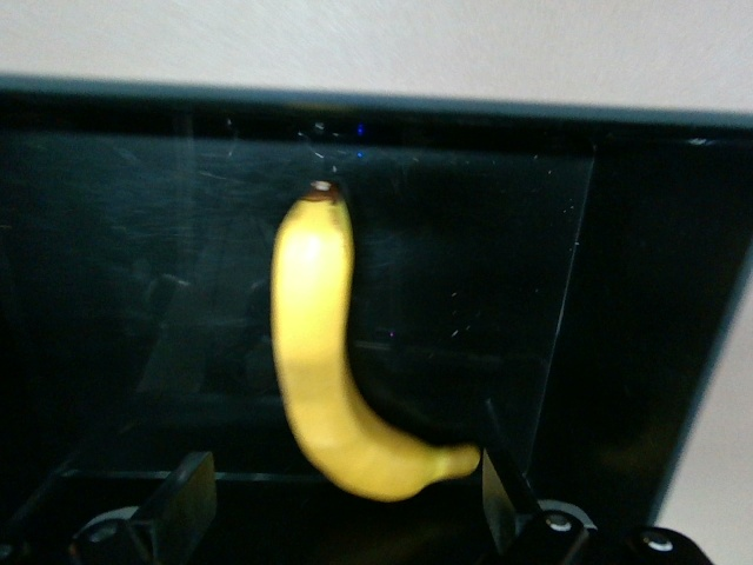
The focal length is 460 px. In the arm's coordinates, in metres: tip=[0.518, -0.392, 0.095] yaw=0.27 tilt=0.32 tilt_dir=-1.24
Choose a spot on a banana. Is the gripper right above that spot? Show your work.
Banana: pixel (324, 365)
Spot straight below the gripper: (357, 331)
Gap right in the image ≈ -0.016 m
Gap up in the image ≈ -0.001 m
Image right, in the arm's axes = (cos(yaw), sin(yaw)) = (cos(0.27), sin(0.27)) = (0.964, 0.267)
Image up, in the arm's axes = (-sin(yaw), cos(yaw)) = (-0.267, 0.964)
Move = gap right × image right + gap up × image up = -0.016 × (0.964, 0.267) + (-0.001) × (-0.267, 0.964) = (-0.015, -0.005) m
Target = tip + move = (0.518, -0.392) + (-0.015, -0.005) = (0.503, -0.397) m
Distance to move = √((-0.015)² + (-0.005)²) = 0.016 m
Lined up (within 0.02 m)? 0.016 < 0.02, so yes
